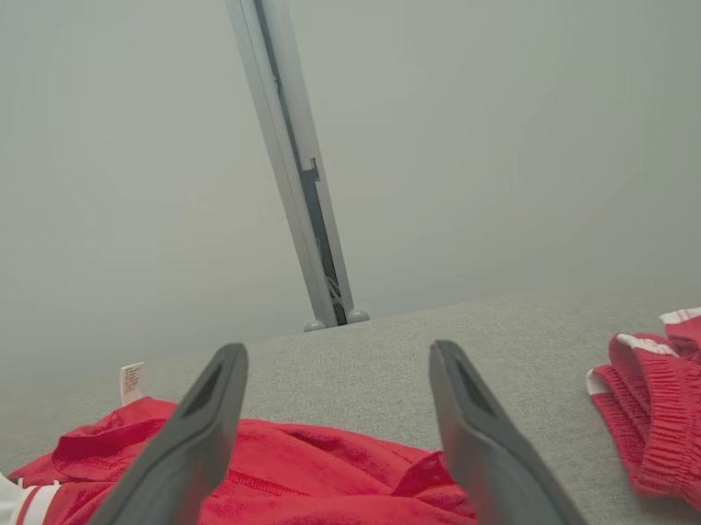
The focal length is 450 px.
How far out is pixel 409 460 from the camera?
25.0 cm

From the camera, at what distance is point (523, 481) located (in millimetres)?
70

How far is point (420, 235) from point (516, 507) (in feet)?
2.21

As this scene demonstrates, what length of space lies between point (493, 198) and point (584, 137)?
152mm

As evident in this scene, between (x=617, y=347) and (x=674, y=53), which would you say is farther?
(x=674, y=53)

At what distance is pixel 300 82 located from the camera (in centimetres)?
64.6

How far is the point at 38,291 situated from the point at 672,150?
1.01 m

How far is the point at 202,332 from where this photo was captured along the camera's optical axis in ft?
2.51

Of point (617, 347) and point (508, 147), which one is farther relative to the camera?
point (508, 147)

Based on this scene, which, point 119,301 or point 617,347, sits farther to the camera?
point 119,301

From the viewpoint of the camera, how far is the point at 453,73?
647mm

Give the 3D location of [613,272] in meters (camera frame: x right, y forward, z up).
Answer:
(0.427, 0.755, -0.018)

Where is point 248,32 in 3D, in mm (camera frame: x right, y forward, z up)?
(-138, 618, 310)

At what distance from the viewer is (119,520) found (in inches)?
2.30

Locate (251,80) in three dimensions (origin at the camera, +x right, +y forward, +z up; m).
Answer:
(-0.137, 0.637, 0.253)

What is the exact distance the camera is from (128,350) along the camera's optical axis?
768 millimetres

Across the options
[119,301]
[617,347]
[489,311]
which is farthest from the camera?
[119,301]

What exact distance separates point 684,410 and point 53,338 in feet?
2.83

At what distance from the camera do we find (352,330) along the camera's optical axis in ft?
1.51

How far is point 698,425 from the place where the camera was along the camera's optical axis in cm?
19.8

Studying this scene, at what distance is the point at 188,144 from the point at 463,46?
0.41 m

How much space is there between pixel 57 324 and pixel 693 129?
1044 mm

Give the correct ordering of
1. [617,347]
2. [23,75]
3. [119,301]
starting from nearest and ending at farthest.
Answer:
1. [617,347]
2. [23,75]
3. [119,301]
